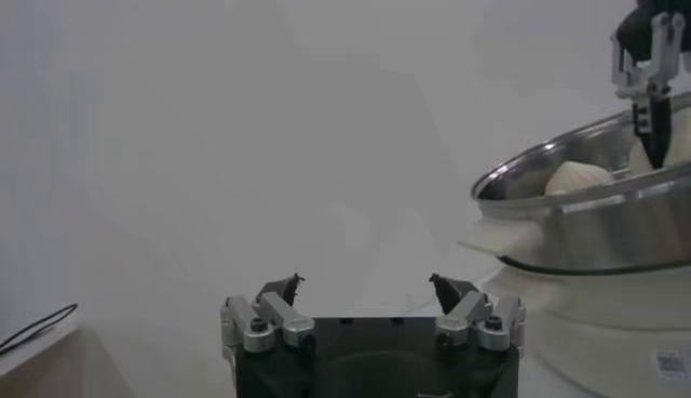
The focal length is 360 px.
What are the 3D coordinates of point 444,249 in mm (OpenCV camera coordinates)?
(184, 92, 674)

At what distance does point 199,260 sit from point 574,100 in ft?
2.421

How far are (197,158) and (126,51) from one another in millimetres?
191

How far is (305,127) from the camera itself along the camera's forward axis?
1.993 feet

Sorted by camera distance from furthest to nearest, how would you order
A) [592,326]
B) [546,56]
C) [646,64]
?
[546,56], [592,326], [646,64]

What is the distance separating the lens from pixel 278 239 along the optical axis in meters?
0.626

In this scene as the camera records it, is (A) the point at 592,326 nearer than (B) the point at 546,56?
Yes

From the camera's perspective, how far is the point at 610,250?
265 mm

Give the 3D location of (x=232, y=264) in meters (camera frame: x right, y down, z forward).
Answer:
(-0.200, 0.111, 0.620)

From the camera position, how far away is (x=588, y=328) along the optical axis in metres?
0.299

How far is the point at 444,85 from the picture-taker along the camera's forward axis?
630 mm

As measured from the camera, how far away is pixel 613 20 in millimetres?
642

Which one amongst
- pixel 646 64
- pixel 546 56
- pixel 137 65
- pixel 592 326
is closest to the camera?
pixel 646 64

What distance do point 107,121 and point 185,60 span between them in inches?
6.17

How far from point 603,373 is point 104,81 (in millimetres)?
729

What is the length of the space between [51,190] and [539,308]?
69.6 centimetres

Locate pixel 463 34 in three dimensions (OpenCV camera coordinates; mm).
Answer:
(205, -292, 622)

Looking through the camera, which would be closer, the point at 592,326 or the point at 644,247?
the point at 644,247

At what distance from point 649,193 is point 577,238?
0.057 meters

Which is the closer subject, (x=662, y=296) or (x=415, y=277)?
(x=662, y=296)

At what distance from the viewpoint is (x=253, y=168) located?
23.75 inches

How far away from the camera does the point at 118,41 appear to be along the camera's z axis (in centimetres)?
54.3

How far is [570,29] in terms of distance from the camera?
2.093ft
